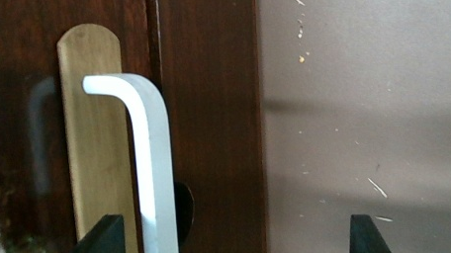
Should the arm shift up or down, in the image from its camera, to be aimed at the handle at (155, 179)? up
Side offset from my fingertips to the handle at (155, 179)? left 0.030 meters
